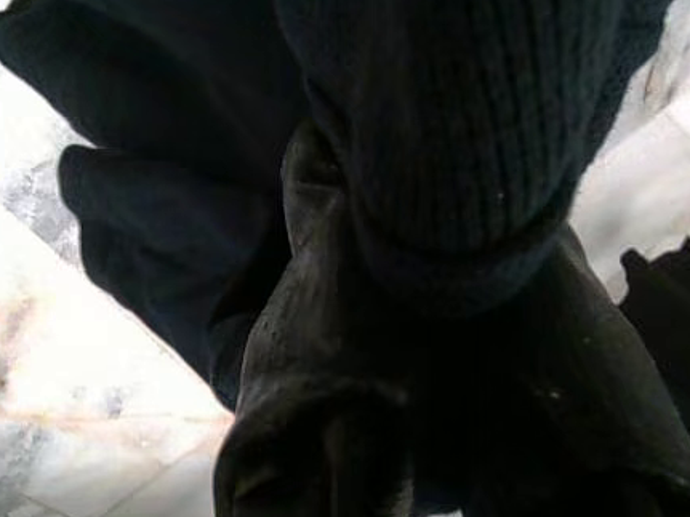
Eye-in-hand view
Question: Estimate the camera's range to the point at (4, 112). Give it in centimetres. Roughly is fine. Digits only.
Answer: 77

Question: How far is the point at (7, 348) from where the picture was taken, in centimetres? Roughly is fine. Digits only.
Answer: 99

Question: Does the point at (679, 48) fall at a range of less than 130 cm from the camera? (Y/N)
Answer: Y

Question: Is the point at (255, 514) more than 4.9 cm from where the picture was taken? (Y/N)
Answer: Y

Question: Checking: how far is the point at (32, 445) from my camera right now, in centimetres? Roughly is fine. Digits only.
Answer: 116

